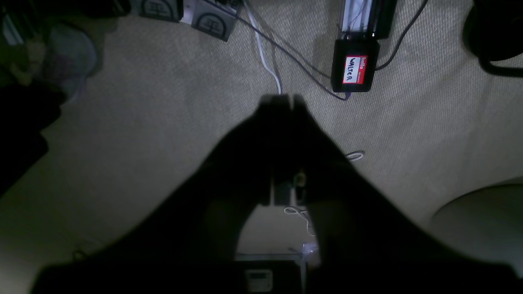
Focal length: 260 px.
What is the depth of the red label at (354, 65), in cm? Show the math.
Actual span ≈ 6.7 cm
Edges: (352, 83), (356, 55)
Span in pixels = sqrt((356 - 352)^2 + (83 - 55)^2) = 28 px
Distance from the camera = focal length * actual span / span in pixels = 260 * 6.7 / 28 = 62.2 cm
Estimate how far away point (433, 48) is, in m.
0.658
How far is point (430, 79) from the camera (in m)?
0.712
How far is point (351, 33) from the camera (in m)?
0.606
